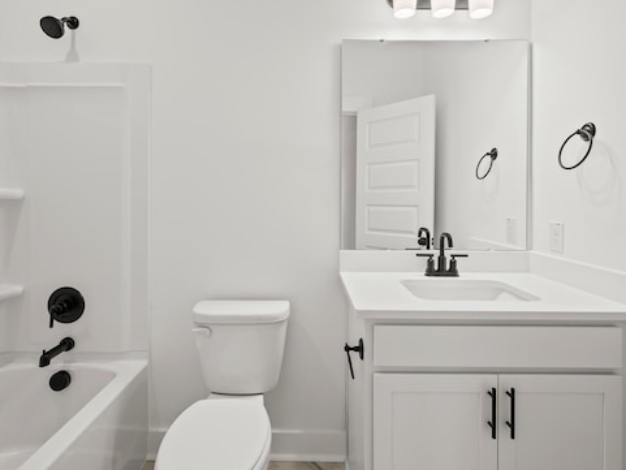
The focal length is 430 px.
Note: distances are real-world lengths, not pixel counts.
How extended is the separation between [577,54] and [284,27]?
3.80ft

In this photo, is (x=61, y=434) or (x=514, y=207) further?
(x=514, y=207)

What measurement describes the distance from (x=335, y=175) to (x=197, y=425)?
1134mm

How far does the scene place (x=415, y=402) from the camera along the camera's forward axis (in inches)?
49.0

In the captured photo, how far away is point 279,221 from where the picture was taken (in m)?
1.95

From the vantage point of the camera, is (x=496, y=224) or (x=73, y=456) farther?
(x=496, y=224)

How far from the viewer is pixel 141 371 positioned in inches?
73.3

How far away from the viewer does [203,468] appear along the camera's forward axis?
1.21m

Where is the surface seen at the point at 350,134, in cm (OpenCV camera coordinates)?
(17, -44, 191)

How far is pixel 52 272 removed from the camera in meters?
1.91

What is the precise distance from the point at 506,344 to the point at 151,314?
1.46 meters

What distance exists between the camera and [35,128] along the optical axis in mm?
1873

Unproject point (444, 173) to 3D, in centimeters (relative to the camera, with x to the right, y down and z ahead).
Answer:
(57, -27, 189)

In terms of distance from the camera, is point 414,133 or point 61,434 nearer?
point 61,434

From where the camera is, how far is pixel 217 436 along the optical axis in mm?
1349

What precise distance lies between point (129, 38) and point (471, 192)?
65.0 inches

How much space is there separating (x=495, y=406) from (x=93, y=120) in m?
1.88

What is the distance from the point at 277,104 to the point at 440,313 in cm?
117

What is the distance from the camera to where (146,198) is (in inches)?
75.1

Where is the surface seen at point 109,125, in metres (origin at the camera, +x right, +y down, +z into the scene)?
(-0.89, -0.48, 1.88)

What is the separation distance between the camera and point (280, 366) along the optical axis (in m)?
1.83
